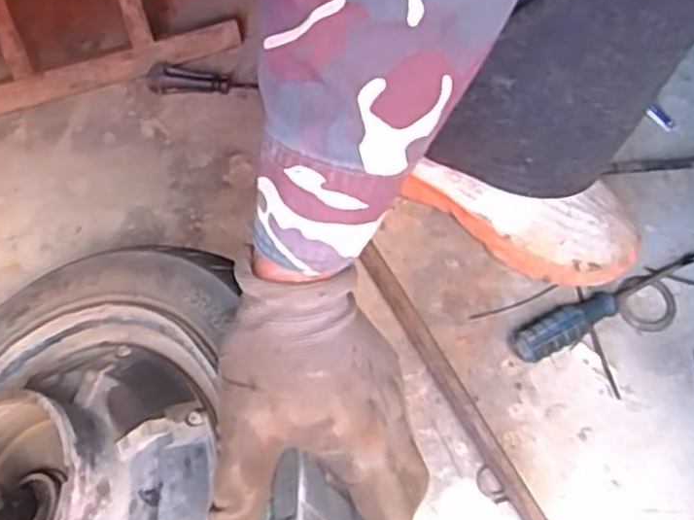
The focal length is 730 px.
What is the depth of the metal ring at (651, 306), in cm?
62.3
